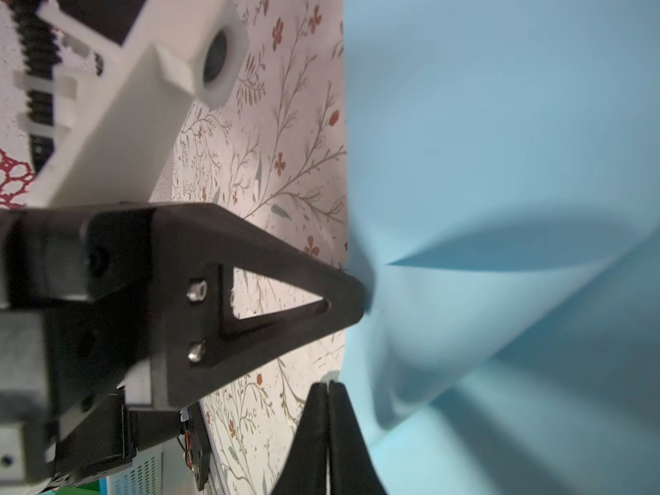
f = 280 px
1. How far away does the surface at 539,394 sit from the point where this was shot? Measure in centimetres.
7.1 centimetres.
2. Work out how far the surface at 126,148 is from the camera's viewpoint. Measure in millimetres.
95 millimetres.
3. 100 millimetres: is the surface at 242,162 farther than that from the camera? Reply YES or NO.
YES.
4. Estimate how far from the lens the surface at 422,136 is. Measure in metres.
0.087 metres.
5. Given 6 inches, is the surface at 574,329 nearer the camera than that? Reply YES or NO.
YES.
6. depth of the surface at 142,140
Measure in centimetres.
9.9 centimetres.
